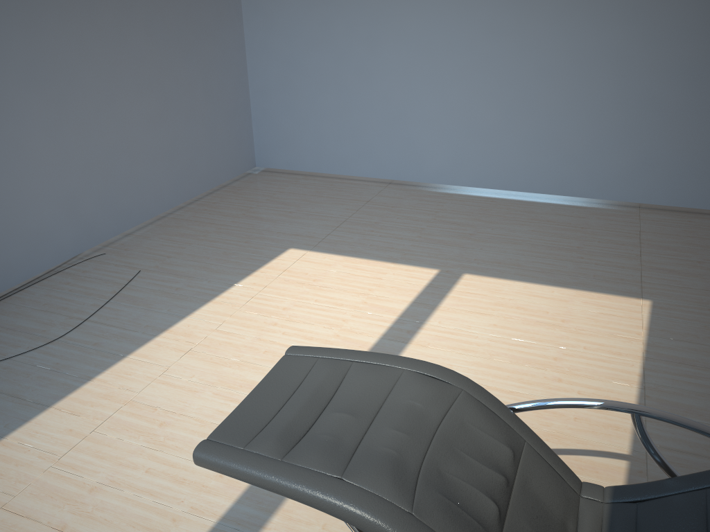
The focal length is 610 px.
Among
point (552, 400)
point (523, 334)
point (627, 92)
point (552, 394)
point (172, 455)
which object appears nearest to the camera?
point (552, 400)

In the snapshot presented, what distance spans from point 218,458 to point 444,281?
2782mm

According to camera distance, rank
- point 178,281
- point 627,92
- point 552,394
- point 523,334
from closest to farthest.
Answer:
point 552,394, point 523,334, point 178,281, point 627,92

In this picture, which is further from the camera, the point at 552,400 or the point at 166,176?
the point at 166,176

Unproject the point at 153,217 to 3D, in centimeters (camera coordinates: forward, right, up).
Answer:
(546, -179, 43)

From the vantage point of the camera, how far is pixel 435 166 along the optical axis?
6138mm

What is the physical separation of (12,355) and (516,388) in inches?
110

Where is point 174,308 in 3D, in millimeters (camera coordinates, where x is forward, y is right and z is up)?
(3971, -1166, -275)

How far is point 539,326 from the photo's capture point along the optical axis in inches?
144

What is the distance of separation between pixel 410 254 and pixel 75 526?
2970 mm

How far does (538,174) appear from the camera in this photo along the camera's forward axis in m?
5.78

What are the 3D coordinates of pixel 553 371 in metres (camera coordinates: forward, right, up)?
(3.24, 1.05, -0.56)

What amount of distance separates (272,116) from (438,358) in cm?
410

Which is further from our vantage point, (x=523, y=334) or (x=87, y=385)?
(x=523, y=334)

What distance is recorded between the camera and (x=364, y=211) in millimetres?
5606

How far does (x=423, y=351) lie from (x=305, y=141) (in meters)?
3.74

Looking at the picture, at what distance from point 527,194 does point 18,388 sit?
14.9ft

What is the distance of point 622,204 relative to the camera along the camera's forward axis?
5.60 meters

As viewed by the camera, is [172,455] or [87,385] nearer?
[172,455]

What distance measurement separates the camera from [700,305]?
12.7 ft

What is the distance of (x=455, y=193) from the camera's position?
6.03m

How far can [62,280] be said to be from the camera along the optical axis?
4387 mm

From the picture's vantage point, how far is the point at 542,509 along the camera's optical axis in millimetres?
1848
